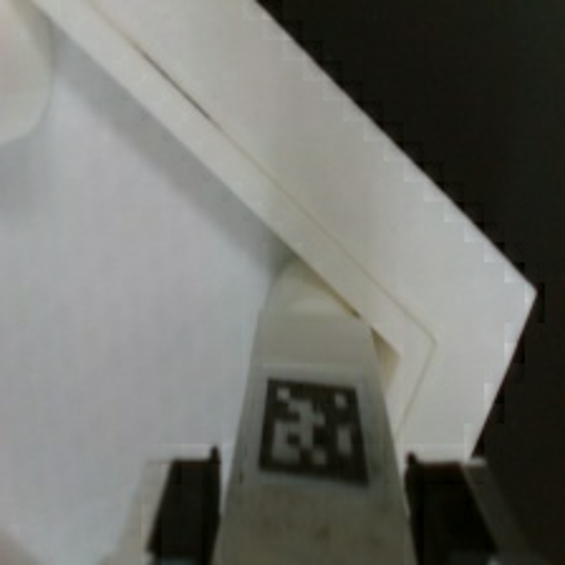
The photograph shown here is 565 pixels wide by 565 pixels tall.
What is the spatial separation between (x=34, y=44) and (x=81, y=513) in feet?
0.33

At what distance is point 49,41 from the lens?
130 millimetres

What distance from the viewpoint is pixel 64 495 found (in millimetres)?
159

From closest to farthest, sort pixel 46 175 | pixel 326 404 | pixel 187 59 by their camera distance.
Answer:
1. pixel 326 404
2. pixel 187 59
3. pixel 46 175

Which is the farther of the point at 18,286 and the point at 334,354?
the point at 18,286

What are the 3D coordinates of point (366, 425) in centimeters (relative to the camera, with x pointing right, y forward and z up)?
(1.5, 7.3, -1.5)

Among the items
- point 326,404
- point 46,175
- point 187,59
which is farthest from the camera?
point 46,175

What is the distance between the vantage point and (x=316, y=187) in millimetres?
110

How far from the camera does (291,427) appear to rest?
7.3cm

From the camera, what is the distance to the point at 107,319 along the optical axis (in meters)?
0.15

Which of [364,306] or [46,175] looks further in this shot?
[46,175]

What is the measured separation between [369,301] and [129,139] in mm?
85

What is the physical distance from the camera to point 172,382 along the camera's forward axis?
0.490 feet

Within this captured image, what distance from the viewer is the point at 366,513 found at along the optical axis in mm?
61

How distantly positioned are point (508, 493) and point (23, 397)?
0.19 m

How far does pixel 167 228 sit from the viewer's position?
0.458ft

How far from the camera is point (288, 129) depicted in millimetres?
107

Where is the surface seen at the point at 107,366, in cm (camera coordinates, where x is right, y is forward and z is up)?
(-6.7, 14.9, -1.9)

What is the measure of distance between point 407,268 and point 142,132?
8.9cm

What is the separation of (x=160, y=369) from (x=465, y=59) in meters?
0.12

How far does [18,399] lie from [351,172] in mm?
135

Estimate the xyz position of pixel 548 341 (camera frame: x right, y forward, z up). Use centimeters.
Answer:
(9.3, 14.2, -1.3)
